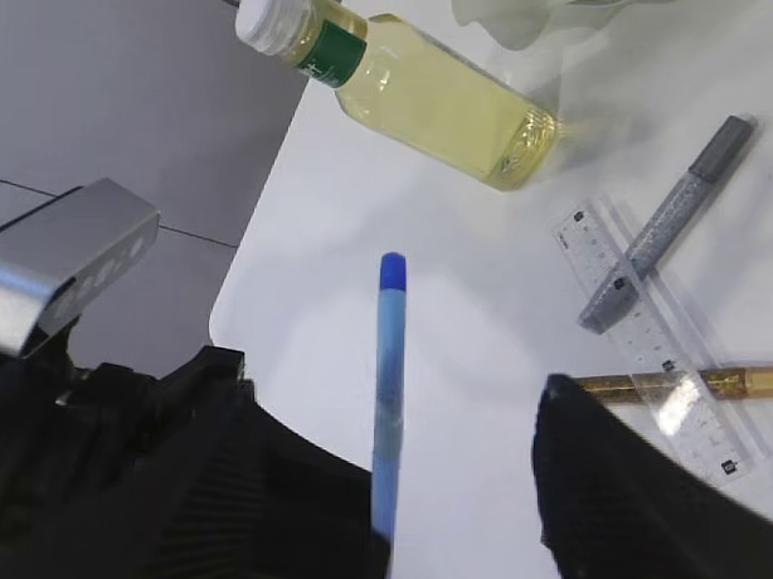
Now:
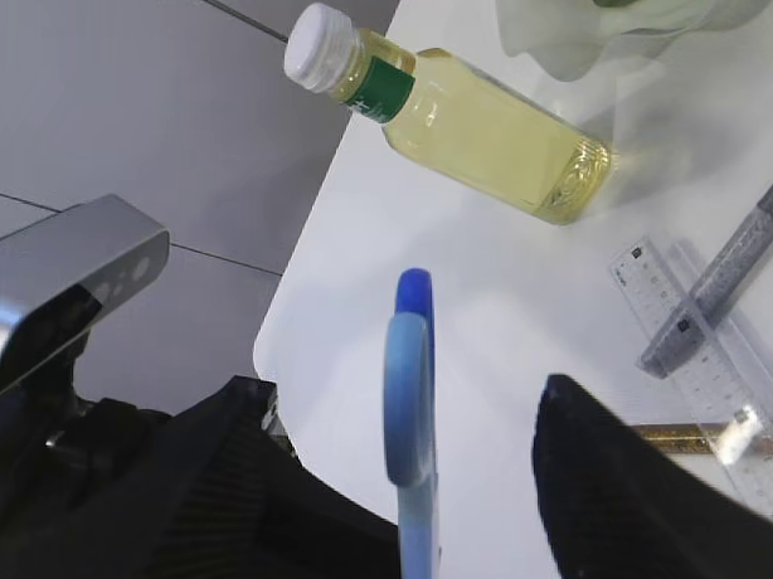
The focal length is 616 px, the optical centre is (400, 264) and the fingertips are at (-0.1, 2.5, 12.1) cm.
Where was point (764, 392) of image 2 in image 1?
[690, 343]
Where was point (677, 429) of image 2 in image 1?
[611, 380]
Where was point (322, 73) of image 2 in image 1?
[274, 36]
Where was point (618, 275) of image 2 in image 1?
[561, 238]
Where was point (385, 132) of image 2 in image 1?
[338, 97]
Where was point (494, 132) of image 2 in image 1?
[445, 99]
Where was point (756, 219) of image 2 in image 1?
[687, 183]
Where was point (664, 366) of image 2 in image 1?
[601, 323]
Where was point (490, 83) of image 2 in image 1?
[440, 50]
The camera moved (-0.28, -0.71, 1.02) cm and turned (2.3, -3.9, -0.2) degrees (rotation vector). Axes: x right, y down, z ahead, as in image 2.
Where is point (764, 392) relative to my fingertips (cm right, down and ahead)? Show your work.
Same point in image 1: (690, 343)
Lens distortion: small
Corrected for the turn = (690, 343) rotated by (-2.3, 3.9, 0.2) degrees = (745, 373)
Shift in x = 745 - 764 = -19 px
Pixels from centre = 745 - 400 = 345 px
Depth = (focal length × move right - pixels from centre × move ahead) / shift = (616 × (-0.28) - 345 × 1.02) / (-19) = (-172.48 - 351.9) / (-19) = -524.38 / (-19) = 27.6 cm
Right of the camera ≈ 16.1 cm
Down from the camera ≈ 5.6 cm
From the fingertips = (right, down, depth) - fingertips = (16.1, 5.6, 27.6) - (-0.1, 2.5, 12.1) = (16.2, 3.1, 15.5) cm
Between the fingers? no
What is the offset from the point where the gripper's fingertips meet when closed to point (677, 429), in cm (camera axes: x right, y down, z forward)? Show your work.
Same point in image 1: (611, 380)
Lens distortion: small
Corrected for the turn = (611, 380) rotated by (-2.3, 3.9, 0.2) degrees = (661, 410)
Shift in y = 410 - 429 = -19 px
Pixels from centre = 410 - 264 = 146 px
Depth = (focal length × move down - pixels from centre × move ahead) / shift = (616 × (-0.71) - 146 × 1.02) / (-19) = (-437.36 - 148.92) / (-19) = -586.28 / (-19) = 30.9 cm
Right of the camera ≈ 13.7 cm
Down from the camera ≈ 8.2 cm
From the fingertips = (right, down, depth) - fingertips = (13.7, 8.2, 30.9) - (-0.1, 2.5, 12.1) = (13.8, 5.7, 18.8) cm
Between the fingers? no
